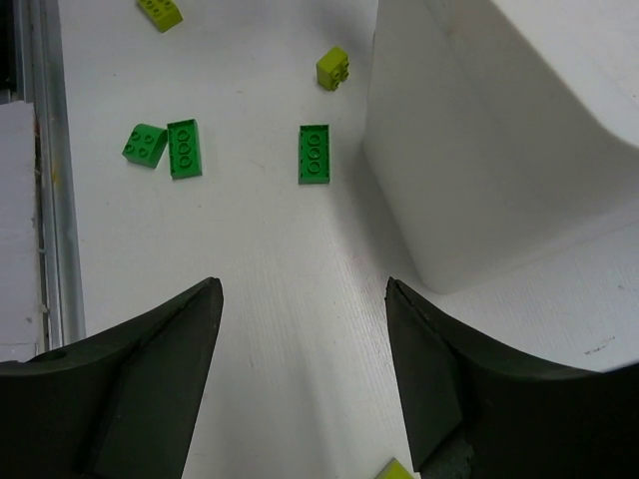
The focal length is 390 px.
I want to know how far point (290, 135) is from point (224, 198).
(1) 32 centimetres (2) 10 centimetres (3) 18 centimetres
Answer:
(2) 10 centimetres
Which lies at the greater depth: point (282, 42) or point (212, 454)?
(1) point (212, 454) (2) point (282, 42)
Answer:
(2) point (282, 42)
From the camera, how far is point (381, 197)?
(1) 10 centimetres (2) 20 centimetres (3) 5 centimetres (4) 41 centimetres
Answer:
(4) 41 centimetres
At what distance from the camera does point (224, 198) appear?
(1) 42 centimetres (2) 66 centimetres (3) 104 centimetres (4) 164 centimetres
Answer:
(1) 42 centimetres
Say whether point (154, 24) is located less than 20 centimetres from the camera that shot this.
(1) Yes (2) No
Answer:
(2) No
